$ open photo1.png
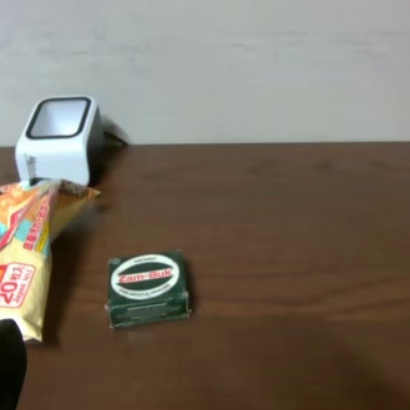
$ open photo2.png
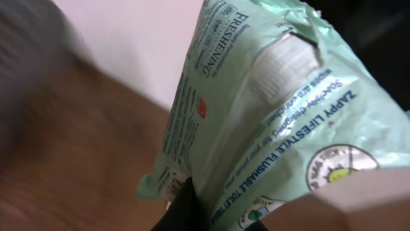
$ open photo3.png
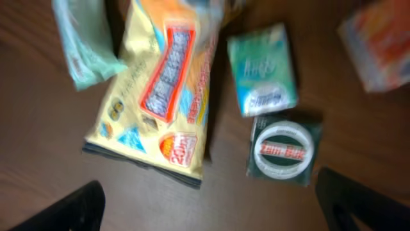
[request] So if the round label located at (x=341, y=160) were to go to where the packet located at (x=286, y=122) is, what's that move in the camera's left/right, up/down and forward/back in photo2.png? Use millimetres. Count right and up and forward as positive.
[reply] (-13, +10, +4)
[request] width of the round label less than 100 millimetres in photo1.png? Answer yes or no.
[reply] Yes
